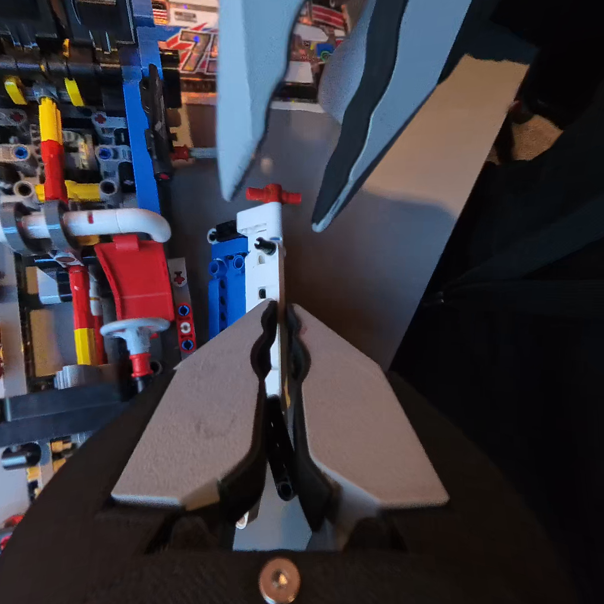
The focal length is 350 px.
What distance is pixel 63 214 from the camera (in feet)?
0.386

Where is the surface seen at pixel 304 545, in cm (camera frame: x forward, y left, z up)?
(16.8, -0.1, -12.8)

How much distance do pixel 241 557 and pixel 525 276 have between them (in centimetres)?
24.1

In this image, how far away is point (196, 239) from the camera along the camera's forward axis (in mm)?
188

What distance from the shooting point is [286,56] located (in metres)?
0.115

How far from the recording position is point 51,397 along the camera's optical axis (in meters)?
0.108

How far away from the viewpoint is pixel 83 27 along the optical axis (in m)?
0.128

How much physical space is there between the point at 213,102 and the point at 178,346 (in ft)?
0.475

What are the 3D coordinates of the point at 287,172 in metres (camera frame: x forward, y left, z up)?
(0.214, 0.010, 0.074)

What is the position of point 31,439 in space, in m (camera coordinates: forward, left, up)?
(0.104, 0.089, -0.045)

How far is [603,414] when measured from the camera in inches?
7.45

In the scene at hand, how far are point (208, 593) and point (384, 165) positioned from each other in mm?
237

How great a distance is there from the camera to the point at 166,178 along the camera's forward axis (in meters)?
0.144

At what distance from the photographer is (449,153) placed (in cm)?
25.3

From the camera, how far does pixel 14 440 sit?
0.338ft
